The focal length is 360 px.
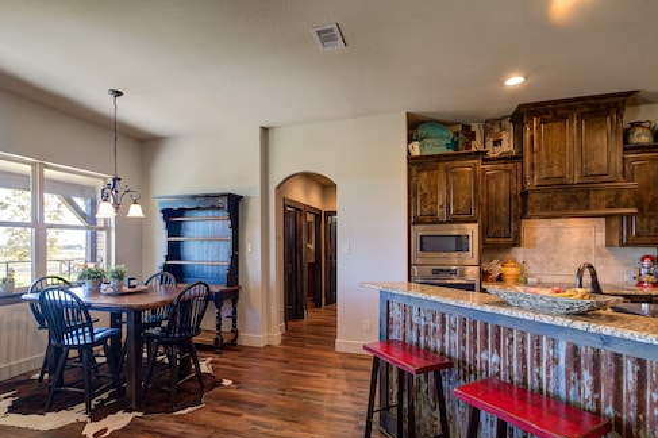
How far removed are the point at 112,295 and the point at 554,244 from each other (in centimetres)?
483

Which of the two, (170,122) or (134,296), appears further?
(170,122)

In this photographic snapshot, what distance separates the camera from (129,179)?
16.1 ft

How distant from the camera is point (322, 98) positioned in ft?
12.4

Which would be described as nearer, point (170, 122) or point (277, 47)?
point (277, 47)

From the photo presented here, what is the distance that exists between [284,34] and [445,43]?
1191 mm

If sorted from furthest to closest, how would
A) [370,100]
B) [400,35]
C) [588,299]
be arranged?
[370,100] > [400,35] > [588,299]

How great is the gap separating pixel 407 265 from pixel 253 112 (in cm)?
251

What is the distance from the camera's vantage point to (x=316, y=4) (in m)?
2.30

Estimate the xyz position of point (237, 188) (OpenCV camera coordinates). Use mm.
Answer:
(-1255, -390, 4725)

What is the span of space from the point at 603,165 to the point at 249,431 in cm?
419

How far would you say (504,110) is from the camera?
4.25 metres

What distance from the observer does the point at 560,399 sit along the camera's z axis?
156 cm

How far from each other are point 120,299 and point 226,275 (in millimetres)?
1672

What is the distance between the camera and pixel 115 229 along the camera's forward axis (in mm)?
4633

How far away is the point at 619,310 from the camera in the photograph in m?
2.97

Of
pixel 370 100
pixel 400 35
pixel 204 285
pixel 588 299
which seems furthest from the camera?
pixel 370 100

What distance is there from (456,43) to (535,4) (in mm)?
538

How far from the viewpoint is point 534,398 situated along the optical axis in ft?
4.96

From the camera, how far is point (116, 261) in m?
4.62

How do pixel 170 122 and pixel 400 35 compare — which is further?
pixel 170 122

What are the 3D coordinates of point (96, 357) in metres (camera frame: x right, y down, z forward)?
(-2.65, 1.58, 3.73)

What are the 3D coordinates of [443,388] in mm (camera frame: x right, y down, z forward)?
(684, 1033, 2137)
